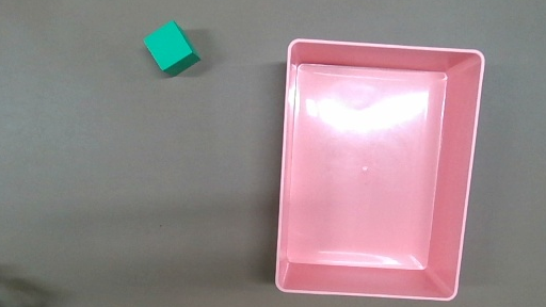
Question: How broad is the green cube at x=170, y=46? Roughly is fine.
Answer: 2 inches

